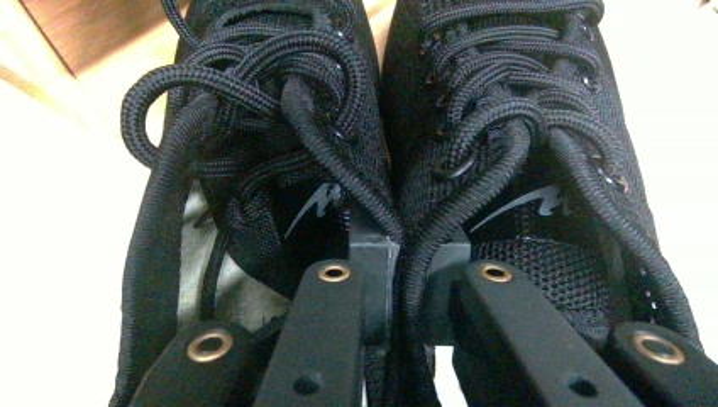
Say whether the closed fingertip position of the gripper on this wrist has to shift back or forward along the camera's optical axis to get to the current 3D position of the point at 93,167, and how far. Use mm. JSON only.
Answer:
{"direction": "forward", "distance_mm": 94}

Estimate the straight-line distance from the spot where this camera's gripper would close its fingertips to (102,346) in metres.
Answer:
0.17

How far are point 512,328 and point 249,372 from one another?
0.04 metres

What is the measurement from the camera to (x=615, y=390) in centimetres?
4.7

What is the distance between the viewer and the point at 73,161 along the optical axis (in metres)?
0.21

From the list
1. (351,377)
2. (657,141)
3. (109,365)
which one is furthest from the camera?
(657,141)

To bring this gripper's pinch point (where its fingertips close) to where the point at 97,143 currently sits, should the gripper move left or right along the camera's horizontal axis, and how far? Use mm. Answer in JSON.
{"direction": "left", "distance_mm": 159}

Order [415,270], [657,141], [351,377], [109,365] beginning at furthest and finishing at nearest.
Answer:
[657,141] → [109,365] → [415,270] → [351,377]

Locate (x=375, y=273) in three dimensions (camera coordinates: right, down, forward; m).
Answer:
(0.004, 0.016, 0.081)

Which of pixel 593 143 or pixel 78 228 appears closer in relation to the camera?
pixel 593 143

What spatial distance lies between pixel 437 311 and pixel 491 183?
3.1 centimetres

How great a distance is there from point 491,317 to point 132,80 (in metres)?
0.24

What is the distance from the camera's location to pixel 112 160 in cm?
20.7

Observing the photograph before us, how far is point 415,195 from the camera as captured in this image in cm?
9.2

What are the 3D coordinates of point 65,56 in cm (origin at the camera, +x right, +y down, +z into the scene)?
(-17.6, -8.8, 21.9)

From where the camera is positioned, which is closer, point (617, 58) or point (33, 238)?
point (33, 238)

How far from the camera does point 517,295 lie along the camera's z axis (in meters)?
0.07

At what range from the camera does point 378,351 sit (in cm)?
8.1

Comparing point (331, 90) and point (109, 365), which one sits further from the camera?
point (109, 365)

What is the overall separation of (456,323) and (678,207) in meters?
0.20

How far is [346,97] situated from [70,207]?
0.635 ft

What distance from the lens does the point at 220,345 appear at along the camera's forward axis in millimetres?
61

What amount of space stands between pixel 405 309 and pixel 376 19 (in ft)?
0.67

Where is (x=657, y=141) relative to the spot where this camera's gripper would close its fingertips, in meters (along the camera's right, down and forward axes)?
(0.165, -0.042, 0.100)

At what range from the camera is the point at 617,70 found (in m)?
0.23

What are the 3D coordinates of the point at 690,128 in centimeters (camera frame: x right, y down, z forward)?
(19.6, -4.4, 21.4)

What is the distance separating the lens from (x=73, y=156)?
8.16 inches
